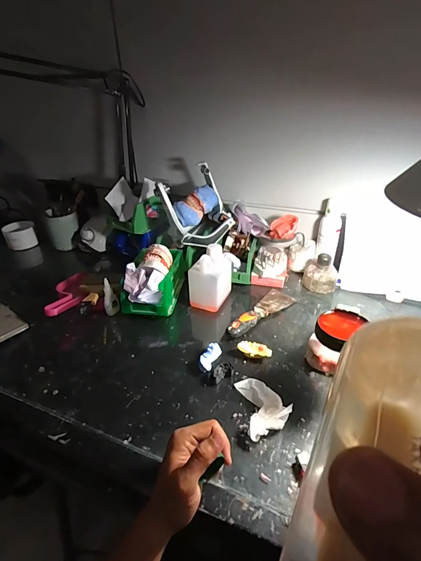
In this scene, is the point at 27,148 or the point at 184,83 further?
the point at 27,148

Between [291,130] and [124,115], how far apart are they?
0.533 m

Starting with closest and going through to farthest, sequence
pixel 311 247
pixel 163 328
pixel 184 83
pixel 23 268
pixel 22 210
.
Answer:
pixel 163 328, pixel 311 247, pixel 184 83, pixel 23 268, pixel 22 210

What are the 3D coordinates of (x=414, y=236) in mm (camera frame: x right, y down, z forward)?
(442, -97, 680)

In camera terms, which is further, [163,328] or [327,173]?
[327,173]

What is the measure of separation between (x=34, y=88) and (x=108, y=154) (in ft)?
0.881

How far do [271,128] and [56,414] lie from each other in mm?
993

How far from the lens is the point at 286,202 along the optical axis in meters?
1.134

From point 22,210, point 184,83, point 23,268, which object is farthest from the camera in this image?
point 22,210

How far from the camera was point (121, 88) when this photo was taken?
776mm

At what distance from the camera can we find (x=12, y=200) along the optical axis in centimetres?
118.2

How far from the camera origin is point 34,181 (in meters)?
1.146

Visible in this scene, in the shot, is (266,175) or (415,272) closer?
(415,272)

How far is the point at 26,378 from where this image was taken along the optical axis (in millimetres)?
543

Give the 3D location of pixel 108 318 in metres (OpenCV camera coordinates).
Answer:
(-0.222, 0.083, 0.679)

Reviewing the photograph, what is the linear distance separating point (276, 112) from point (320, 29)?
231 millimetres

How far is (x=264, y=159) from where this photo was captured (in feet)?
3.445

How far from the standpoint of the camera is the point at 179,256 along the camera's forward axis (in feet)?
2.412

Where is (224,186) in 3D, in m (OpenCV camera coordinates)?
(0.047, -0.322, 1.072)

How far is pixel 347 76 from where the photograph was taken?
95.3 centimetres

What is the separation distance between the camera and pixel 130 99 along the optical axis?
792 mm

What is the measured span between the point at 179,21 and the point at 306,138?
0.493 m

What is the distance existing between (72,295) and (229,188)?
63.3 centimetres
